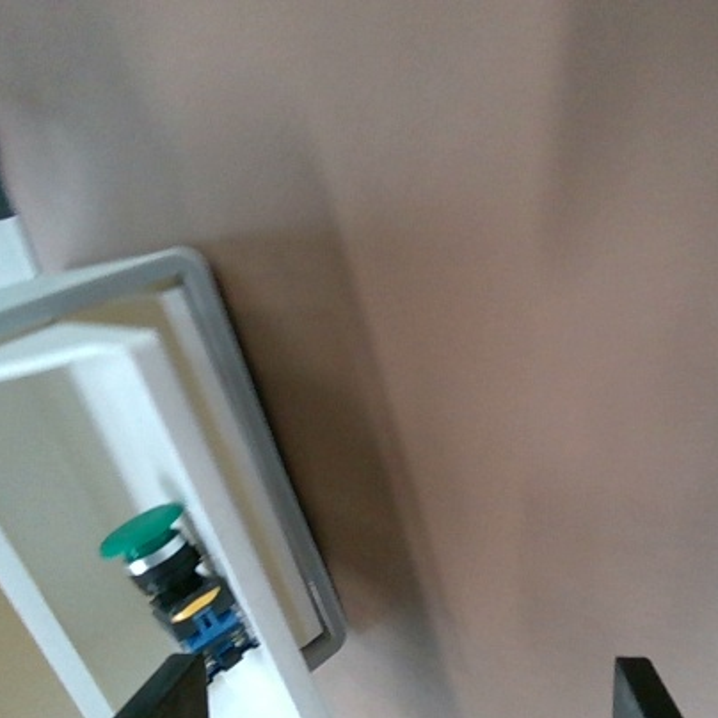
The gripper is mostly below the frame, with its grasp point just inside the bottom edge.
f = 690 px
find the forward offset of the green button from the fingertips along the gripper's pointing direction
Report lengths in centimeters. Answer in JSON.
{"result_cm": 20.6}
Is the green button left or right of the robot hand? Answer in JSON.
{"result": "left"}
